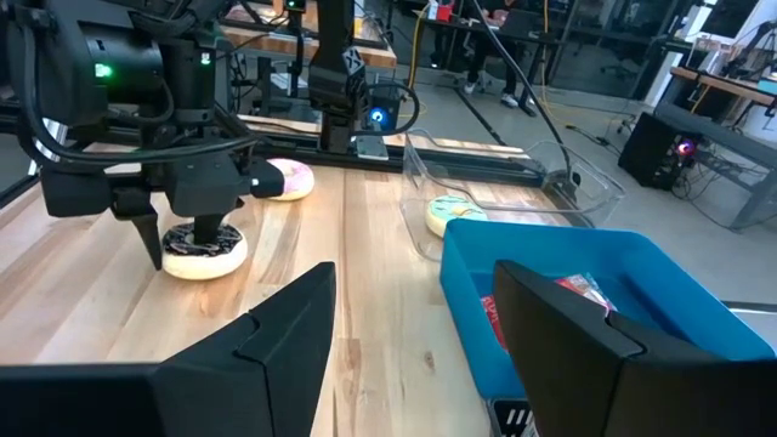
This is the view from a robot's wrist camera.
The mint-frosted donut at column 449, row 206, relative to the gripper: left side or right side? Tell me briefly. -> Right, that's it.
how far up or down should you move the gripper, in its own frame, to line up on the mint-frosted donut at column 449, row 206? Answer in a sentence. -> It's 11.5 centimeters down.
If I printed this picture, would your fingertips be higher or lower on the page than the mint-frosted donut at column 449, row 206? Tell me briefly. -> In the picture, the fingertips appear lower than the mint-frosted donut at column 449, row 206.
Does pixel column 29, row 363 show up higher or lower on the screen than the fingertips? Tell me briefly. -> Pixel column 29, row 363 is lower in the image.
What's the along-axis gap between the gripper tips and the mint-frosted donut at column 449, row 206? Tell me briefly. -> 39.4 centimeters more.
